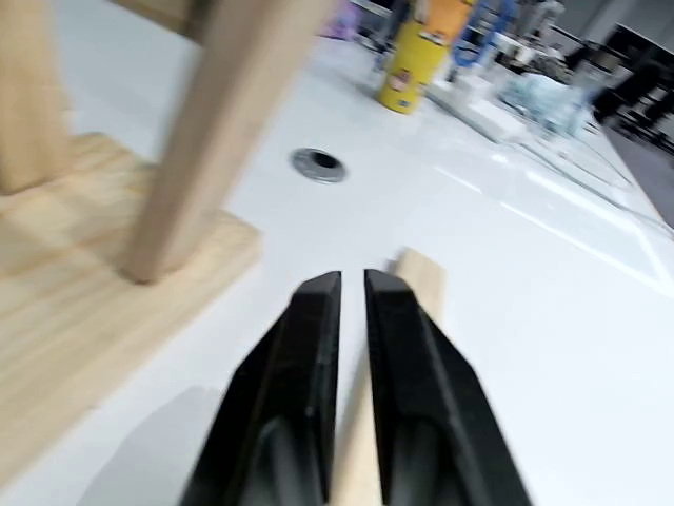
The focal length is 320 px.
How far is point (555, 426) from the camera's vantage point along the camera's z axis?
0.659 ft

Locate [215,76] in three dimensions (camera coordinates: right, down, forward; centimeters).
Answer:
(-3.5, -5.3, 8.8)

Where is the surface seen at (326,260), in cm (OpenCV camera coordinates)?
(-1.0, -0.6, 23.3)

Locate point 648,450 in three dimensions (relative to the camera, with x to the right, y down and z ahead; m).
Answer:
(0.208, 0.123, 0.211)

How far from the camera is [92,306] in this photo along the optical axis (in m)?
0.137

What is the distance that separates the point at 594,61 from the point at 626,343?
60.8 cm

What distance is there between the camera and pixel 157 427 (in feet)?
0.429

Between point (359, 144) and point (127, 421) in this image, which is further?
point (359, 144)

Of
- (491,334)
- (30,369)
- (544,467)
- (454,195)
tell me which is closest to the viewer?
(30,369)

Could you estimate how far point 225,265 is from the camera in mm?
173

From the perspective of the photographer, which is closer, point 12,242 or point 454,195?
point 12,242

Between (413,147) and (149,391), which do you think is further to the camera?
(413,147)

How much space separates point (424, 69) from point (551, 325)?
38.9 centimetres

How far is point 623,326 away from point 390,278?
338mm

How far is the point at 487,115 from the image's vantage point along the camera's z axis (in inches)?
22.69

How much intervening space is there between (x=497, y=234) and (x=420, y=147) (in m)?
0.175

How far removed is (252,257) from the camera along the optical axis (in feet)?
0.647

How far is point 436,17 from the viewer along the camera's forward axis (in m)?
0.414

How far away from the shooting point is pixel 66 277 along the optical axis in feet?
0.463

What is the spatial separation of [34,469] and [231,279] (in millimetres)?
109

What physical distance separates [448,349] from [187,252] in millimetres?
134

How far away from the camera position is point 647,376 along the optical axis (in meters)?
0.264

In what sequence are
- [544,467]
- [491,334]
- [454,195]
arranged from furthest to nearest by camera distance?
[454,195] → [491,334] → [544,467]
